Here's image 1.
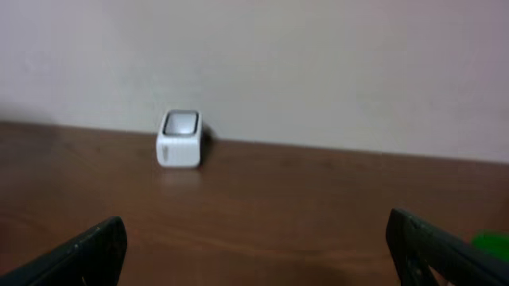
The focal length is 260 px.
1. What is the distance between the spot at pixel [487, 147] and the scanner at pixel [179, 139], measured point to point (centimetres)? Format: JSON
{"answer_cm": 68.7}
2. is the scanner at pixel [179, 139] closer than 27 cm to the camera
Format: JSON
{"answer": false}
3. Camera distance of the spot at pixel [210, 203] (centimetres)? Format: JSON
{"answer_cm": 44.9}
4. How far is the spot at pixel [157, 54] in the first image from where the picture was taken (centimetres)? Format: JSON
{"answer_cm": 60.2}
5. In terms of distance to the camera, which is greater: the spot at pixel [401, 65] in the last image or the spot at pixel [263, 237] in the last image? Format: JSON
{"answer": "spot at pixel [401, 65] in the last image"}
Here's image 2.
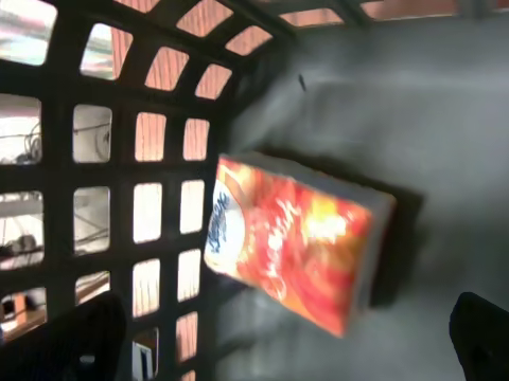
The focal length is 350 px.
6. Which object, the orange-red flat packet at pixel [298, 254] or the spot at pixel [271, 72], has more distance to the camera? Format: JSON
{"answer": "spot at pixel [271, 72]"}
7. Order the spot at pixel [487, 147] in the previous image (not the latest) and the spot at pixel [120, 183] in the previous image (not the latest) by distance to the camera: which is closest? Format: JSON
{"answer": "spot at pixel [120, 183] in the previous image (not the latest)"}
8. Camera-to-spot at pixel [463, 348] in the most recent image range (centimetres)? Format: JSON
{"answer_cm": 8.5}
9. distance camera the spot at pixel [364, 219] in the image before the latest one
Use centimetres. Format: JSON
{"answer_cm": 42.2}
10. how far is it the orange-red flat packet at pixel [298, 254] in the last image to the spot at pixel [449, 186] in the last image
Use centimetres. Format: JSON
{"answer_cm": 6.1}
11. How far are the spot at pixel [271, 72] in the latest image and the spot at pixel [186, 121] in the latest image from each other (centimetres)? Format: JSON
{"answer_cm": 4.4}
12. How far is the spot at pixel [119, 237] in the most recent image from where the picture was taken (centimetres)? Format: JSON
{"answer_cm": 14.6}
